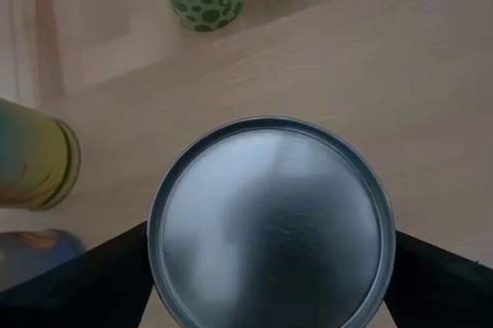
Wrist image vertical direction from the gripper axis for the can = up
